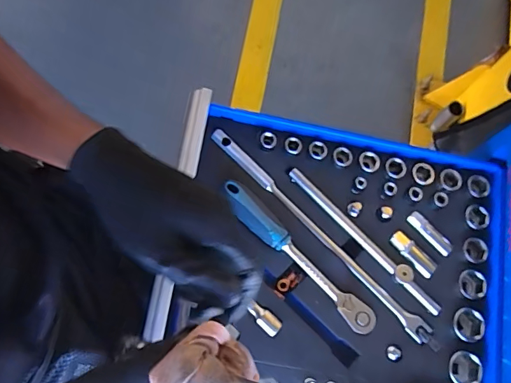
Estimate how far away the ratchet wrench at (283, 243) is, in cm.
52.5
